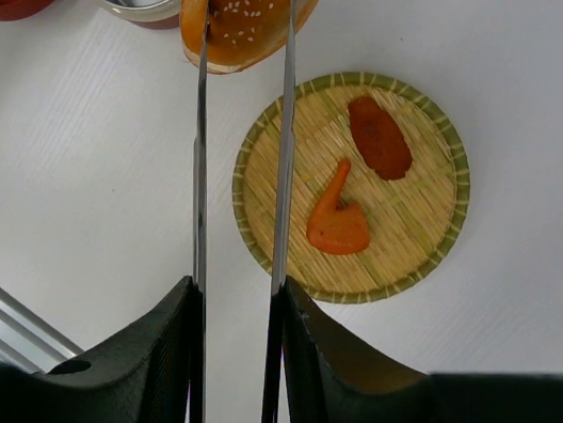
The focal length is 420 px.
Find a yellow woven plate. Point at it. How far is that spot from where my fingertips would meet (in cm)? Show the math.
Where the fingertips would meet: at (237, 281), depth ≈ 14.9 cm
Yellow woven plate: at (415, 213), depth ≈ 32.5 cm
Ahead = object depth − fingertip depth = 32.5 − 14.9 = 17.6 cm
Right of the fingertips ≈ 13.4 cm
Down from the fingertips ≈ -2.9 cm
Distance = √(ahead² + right² + down²) = √(17.6² + 13.4² + (-2.9)²) = 22.3 cm
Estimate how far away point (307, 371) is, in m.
0.070
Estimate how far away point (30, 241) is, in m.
0.397
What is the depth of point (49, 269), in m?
0.400
